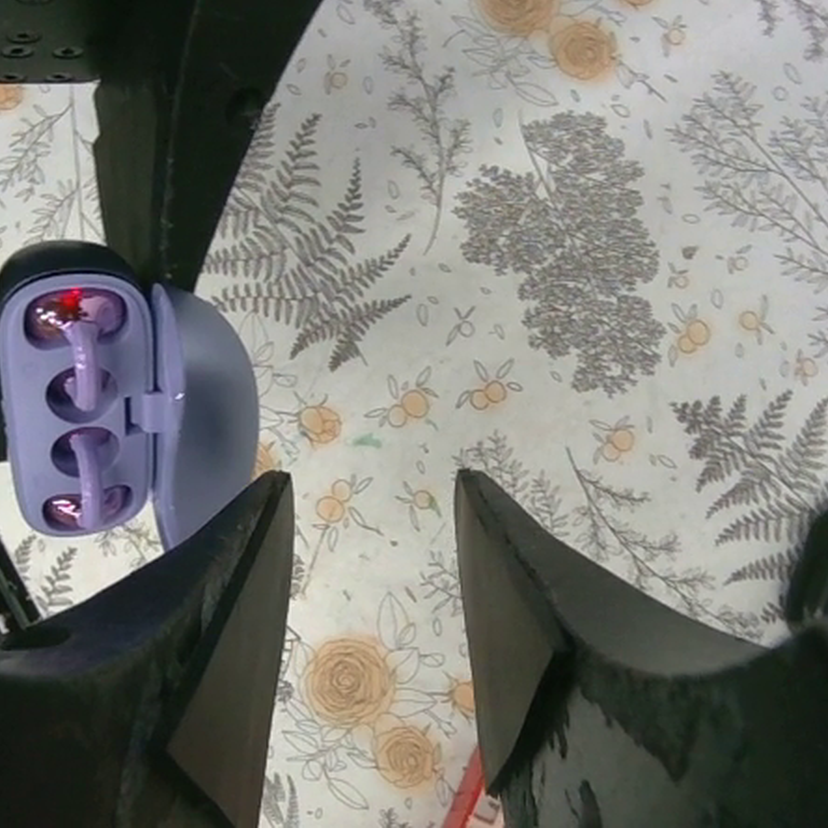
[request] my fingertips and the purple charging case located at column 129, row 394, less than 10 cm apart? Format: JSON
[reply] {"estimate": true}
